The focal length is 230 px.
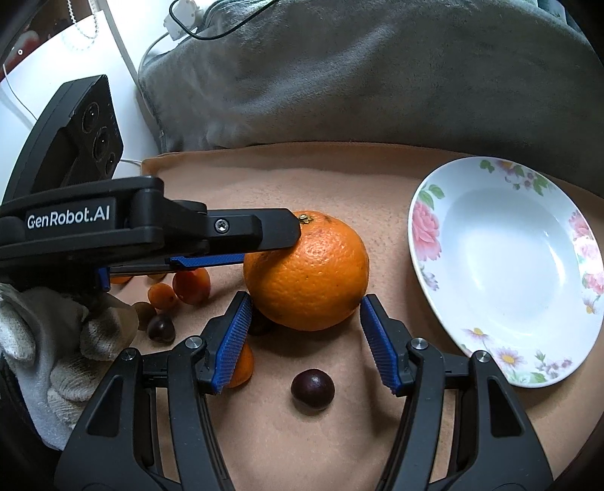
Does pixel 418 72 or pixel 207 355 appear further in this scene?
pixel 418 72

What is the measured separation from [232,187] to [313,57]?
16.3cm

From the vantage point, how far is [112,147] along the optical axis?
11.6 centimetres

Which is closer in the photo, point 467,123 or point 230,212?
point 230,212

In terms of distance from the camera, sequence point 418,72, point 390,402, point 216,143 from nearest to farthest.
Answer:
point 390,402 < point 418,72 < point 216,143

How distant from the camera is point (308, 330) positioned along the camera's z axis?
0.373 feet

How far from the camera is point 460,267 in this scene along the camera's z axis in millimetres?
124

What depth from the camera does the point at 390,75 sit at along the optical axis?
14.2 cm

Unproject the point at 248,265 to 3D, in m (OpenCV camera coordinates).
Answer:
(-0.029, 0.014, 0.119)

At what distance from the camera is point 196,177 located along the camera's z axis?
0.295 meters

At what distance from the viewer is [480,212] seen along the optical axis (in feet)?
0.459

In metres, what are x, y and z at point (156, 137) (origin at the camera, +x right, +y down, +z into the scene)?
(-0.271, -0.185, 0.335)

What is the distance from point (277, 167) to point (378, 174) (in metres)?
0.111

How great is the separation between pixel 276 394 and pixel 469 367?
104 mm

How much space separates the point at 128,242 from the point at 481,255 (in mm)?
184

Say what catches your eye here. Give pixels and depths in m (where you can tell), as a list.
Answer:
- large orange (308,270): 0.103 m
- dark plum (312,392): 0.097 m
- white flowered plate (506,272)

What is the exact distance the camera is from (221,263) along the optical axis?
14.5 centimetres

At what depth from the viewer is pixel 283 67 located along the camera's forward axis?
17.5 centimetres
